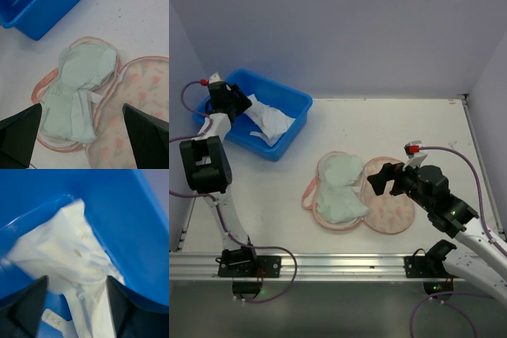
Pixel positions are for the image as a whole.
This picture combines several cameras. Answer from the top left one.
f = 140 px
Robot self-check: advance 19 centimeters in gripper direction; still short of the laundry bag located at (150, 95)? no
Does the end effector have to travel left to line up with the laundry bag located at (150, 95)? no
